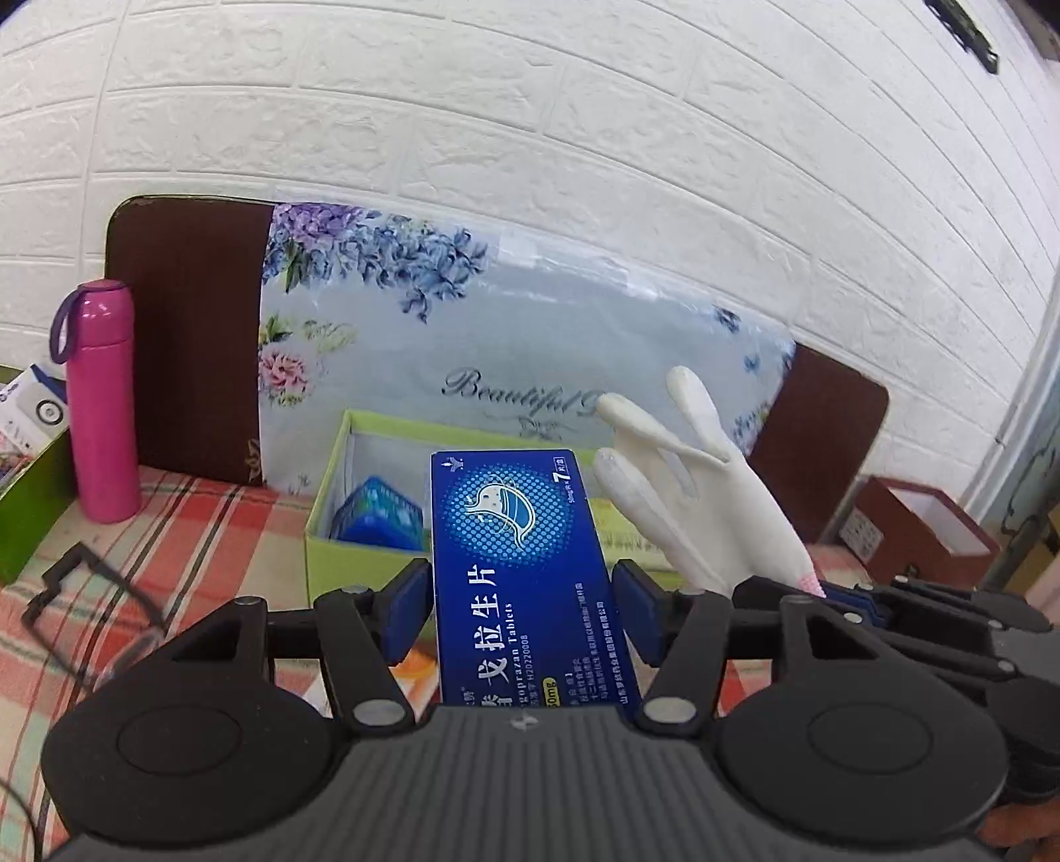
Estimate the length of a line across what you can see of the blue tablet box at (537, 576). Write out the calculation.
Real size ≈ 5.2 cm
Opposite edges: (433, 582), (606, 573)
Size in pixels = √((606 − 433)² + (582 − 573)²) = 173 px
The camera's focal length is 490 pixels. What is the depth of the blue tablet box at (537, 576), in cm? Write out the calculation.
Depth = focal length × real size ÷ size in pixels = 490 × 5.2 ÷ 173 = 14.7 cm
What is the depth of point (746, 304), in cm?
42.7
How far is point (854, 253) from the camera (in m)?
0.411
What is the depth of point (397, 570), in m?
0.281
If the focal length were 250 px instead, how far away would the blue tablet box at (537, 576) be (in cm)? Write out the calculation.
Depth = focal length × real size ÷ size in pixels = 250 × 5.2 ÷ 173 = 7.5 cm
